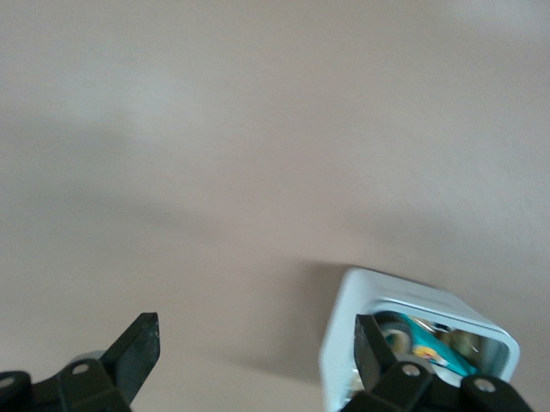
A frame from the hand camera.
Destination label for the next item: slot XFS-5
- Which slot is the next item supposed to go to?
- The next item should go to slot XFS-5.
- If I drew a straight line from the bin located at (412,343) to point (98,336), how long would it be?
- 0.398 metres.
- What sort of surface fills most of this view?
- A plain, smooth, pale greyish-beige surface
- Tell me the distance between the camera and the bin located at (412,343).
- 0.318 metres.
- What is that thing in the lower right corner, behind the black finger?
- A pale, open container with items inside
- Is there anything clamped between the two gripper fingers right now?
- No, nothing between them
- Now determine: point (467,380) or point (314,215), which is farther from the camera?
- Point (314,215).
